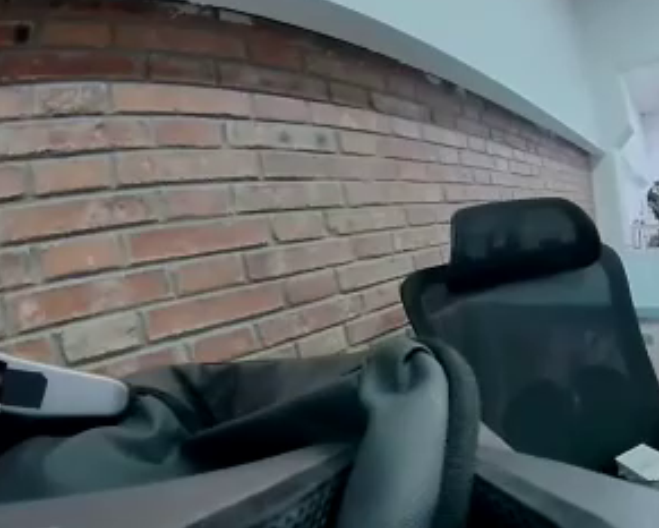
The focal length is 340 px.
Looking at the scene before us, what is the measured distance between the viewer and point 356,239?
74.4 cm

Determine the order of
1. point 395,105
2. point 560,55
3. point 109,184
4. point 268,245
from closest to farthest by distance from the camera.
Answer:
1. point 109,184
2. point 268,245
3. point 395,105
4. point 560,55

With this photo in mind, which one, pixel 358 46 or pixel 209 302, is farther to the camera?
pixel 358 46

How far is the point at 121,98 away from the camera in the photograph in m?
0.494

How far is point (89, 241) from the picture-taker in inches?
18.33

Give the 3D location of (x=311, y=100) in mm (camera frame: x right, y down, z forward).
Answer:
(-46, -341, 697)

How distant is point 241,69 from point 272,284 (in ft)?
1.332

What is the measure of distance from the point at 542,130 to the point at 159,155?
5.638 ft

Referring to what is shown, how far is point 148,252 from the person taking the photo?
0.513 meters

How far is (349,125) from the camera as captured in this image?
0.752 m

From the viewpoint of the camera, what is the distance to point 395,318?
0.789m

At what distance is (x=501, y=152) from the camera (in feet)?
3.859

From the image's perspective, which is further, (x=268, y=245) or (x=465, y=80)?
(x=465, y=80)

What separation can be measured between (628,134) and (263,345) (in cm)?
292.3

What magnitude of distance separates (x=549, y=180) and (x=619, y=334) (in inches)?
48.20

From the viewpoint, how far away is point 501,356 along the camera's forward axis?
1.852ft

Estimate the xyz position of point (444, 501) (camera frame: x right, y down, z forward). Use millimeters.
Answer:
(28, 63, 75)

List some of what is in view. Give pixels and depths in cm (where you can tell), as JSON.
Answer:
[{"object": "bag", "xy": [395, 463]}, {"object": "black office chair", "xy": [560, 327], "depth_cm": 56.8}]
